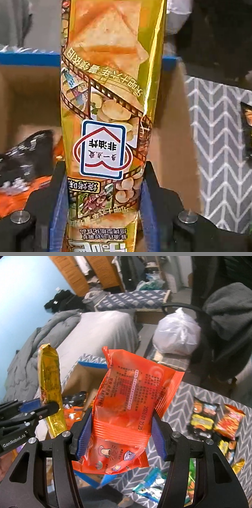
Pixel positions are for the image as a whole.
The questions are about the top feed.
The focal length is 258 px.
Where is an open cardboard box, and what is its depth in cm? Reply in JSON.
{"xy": [3, 96], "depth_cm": 31.5}
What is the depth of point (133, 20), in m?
0.090
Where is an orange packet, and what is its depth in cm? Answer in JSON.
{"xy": [11, 196], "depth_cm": 21.1}
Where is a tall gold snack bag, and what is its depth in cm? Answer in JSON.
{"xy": [112, 87], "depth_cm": 9.5}
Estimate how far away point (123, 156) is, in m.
0.099
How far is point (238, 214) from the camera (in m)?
0.315
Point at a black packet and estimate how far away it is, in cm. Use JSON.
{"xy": [15, 159], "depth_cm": 23.5}
